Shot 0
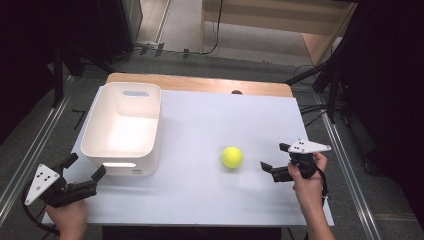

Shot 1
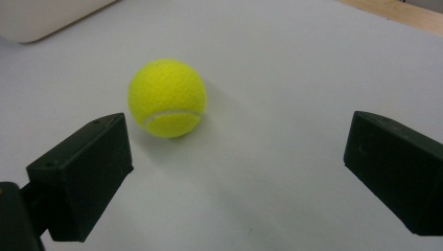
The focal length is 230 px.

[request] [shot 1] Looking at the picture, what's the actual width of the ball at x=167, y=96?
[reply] Approximately 63 mm.
